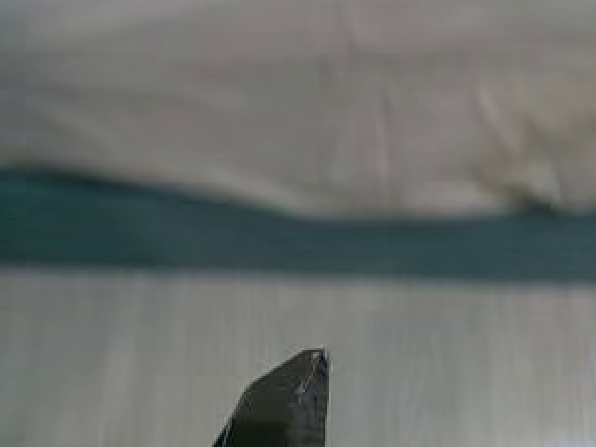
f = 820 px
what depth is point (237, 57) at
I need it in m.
Somewhere near 0.453 meters.
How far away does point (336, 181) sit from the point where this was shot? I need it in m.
Point (336, 181) sits about 0.537 meters away.
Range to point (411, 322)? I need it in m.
Around 0.756 meters.
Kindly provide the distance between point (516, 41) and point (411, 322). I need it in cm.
Somewhere around 39.1 centimeters.
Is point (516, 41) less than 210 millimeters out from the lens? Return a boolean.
false
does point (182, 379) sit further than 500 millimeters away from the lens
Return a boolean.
true
